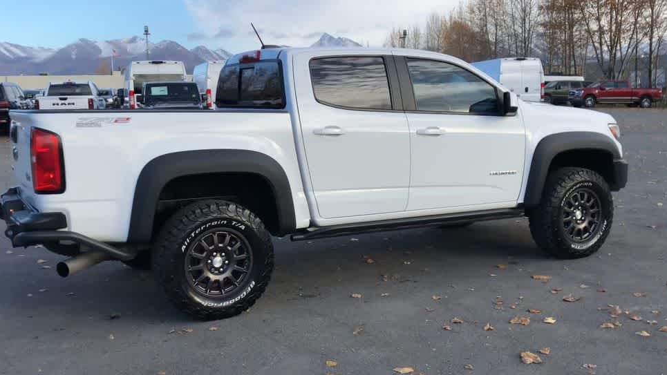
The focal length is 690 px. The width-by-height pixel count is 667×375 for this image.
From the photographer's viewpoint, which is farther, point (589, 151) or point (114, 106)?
point (114, 106)

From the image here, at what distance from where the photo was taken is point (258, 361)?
422 centimetres

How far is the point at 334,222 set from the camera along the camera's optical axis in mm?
5373

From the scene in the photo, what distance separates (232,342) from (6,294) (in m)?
2.34

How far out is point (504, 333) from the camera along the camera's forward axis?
4606 millimetres

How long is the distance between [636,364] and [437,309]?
1.47 m

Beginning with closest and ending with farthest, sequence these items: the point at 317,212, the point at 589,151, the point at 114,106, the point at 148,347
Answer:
the point at 148,347 → the point at 317,212 → the point at 589,151 → the point at 114,106

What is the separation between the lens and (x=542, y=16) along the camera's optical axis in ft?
187

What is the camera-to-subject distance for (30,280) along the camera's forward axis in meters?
6.12

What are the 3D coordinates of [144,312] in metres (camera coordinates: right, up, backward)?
(-1.42, -0.94, -5.19)

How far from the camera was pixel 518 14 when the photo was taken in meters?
59.9

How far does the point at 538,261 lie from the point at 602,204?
83 cm

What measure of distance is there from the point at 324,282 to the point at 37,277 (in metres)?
2.58

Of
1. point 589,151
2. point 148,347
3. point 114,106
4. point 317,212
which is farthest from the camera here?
point 114,106

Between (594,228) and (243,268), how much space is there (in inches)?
136

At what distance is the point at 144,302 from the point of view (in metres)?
5.44

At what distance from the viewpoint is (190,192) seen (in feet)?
17.2

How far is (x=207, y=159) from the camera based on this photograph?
4.81 meters

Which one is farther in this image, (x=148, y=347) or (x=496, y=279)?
(x=496, y=279)

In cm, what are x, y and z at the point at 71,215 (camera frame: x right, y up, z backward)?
(-171, -18, -452)

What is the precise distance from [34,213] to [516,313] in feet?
11.2

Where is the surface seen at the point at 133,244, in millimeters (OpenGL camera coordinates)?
(-1378, -391, -4762)
